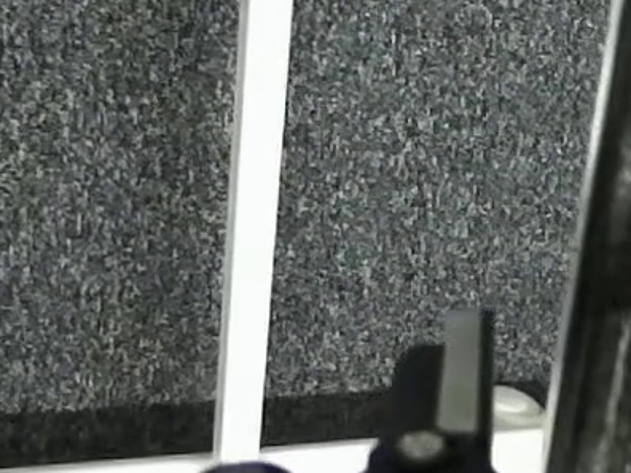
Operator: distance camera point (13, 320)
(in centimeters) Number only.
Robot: 97.8
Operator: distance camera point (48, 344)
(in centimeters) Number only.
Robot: 99.2
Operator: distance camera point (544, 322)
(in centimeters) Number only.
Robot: 111.0
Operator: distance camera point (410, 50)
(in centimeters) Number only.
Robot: 97.8
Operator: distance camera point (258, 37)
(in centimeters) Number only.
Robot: 78.5
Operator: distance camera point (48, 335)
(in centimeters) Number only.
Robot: 98.9
